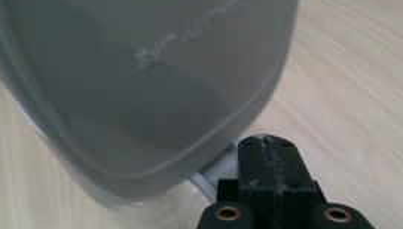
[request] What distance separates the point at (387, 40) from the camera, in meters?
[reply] 0.289 meters
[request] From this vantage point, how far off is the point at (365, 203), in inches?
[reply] 7.2 inches
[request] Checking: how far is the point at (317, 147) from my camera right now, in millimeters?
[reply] 215 millimeters
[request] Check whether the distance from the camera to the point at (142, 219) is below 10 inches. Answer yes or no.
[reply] yes
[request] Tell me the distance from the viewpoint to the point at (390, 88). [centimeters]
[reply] 24.6 centimeters
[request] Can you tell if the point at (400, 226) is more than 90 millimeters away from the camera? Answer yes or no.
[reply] yes
